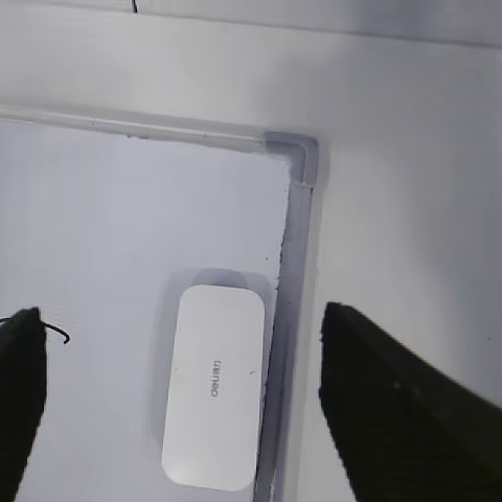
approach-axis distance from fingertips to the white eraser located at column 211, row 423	16.0 centimeters.
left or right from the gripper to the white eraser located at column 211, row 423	Right.
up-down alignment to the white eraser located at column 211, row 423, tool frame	18.5 centimeters down.
